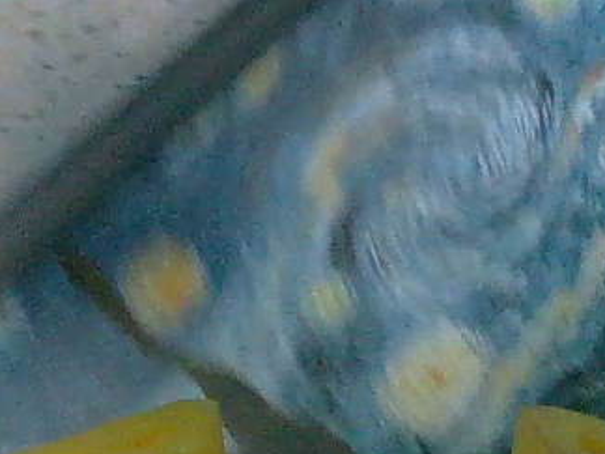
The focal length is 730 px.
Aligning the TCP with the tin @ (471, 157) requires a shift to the right.
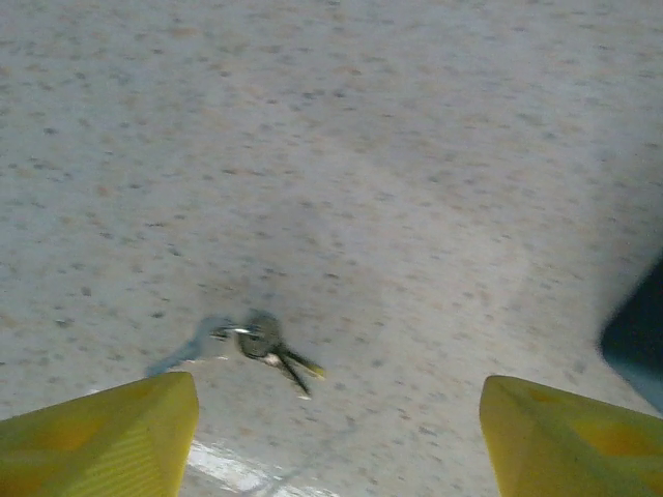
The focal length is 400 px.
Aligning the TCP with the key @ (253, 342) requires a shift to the left.
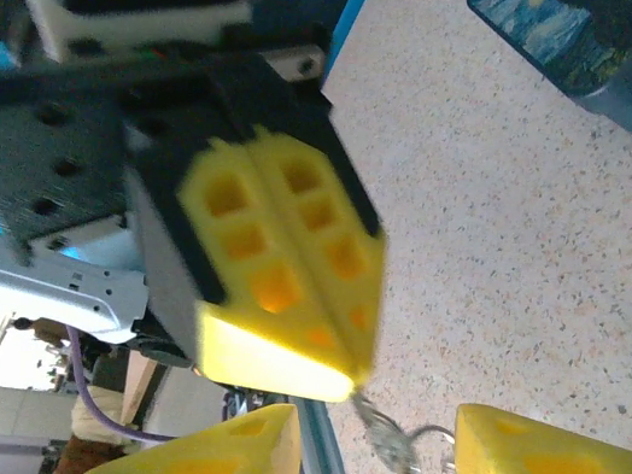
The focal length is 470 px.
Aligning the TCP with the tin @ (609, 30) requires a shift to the right.
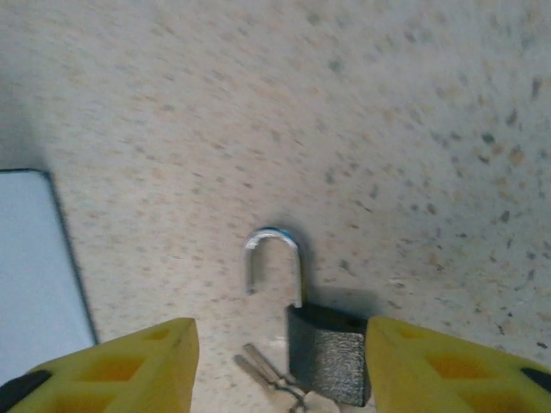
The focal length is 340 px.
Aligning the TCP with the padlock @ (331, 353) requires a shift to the right.
